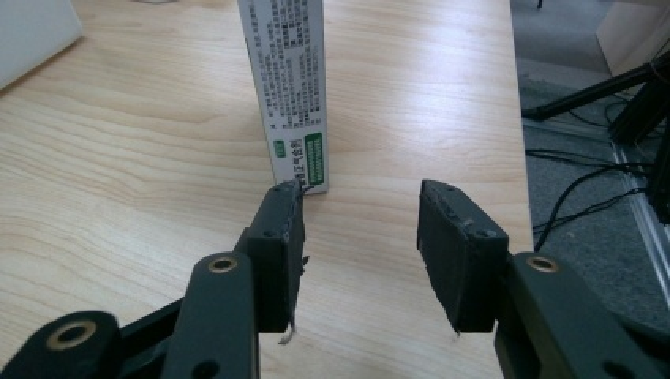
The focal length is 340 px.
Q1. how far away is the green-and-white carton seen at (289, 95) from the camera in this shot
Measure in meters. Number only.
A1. 0.138

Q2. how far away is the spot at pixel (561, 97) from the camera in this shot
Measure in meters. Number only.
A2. 1.266

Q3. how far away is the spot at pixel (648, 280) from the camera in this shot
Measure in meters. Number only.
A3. 0.818

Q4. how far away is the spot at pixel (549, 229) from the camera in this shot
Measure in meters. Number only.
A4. 0.898

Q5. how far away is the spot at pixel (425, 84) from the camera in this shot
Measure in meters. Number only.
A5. 0.262

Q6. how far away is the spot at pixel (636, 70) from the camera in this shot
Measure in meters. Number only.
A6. 0.999

